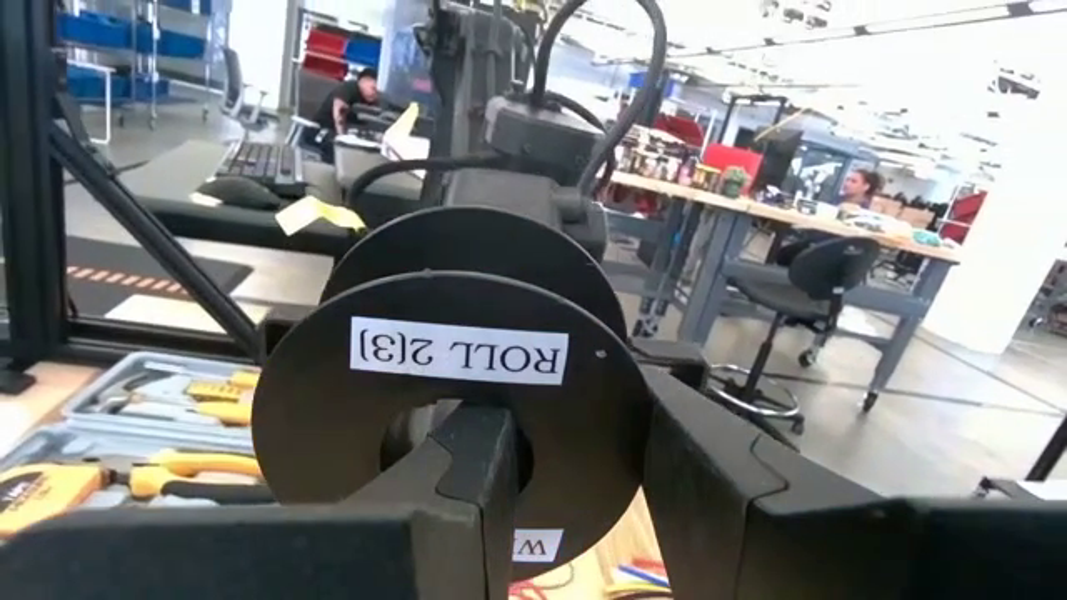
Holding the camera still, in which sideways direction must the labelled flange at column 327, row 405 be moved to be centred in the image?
right
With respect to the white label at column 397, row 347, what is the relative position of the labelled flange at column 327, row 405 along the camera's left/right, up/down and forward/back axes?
12 millimetres to the left, then 10 millimetres down, then 3 millimetres forward
